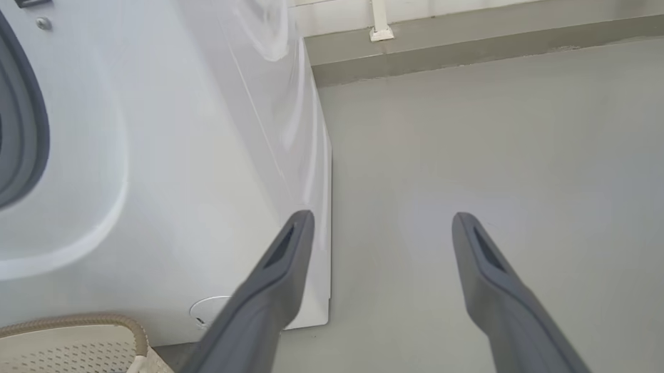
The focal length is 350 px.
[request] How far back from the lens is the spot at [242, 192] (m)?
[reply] 0.304m
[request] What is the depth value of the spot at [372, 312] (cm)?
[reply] 49.5cm
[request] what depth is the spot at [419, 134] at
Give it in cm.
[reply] 76.5cm
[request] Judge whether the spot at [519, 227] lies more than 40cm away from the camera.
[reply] Yes
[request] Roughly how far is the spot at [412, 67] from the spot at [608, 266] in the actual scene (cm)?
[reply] 69.0cm
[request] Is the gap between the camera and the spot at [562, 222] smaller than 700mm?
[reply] Yes
